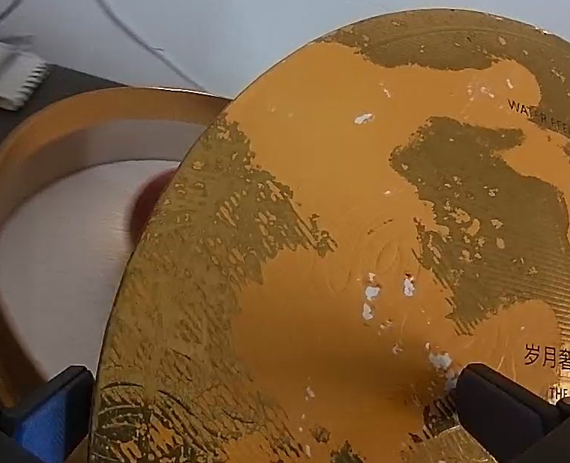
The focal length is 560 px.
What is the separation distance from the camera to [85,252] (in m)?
0.337

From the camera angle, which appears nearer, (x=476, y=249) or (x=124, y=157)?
(x=476, y=249)

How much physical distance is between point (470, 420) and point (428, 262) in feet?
0.155

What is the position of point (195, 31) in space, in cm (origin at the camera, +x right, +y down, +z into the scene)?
(-9.4, -21.1, 55.7)

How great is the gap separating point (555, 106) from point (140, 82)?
478 millimetres

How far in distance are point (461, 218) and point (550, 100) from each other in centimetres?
8.0

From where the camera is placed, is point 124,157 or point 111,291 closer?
point 111,291

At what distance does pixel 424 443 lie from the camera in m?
0.139

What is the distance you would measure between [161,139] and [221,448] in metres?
0.351

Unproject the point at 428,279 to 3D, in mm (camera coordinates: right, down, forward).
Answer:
(41, 13, 155)

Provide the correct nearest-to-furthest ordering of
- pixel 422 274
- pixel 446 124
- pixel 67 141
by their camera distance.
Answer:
1. pixel 422 274
2. pixel 446 124
3. pixel 67 141

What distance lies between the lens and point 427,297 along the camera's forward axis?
152mm

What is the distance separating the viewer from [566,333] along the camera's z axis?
0.542 feet

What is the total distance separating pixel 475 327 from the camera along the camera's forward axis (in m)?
0.155

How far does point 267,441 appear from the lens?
127 millimetres

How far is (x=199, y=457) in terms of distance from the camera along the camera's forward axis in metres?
0.121

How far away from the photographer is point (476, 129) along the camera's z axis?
0.181m

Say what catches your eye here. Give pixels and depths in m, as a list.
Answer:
- round gold lid (430,275): 0.155 m
